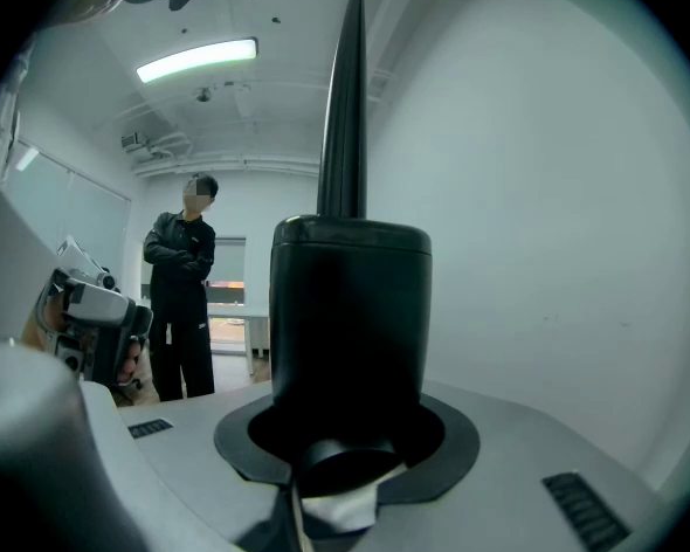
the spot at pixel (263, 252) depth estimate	247.2 centimeters
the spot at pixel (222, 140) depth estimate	228.3 centimeters
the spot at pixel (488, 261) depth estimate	53.2 centimeters
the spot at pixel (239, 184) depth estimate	242.7 centimeters
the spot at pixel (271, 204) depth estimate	253.9 centimeters
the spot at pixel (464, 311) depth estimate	61.8 centimeters
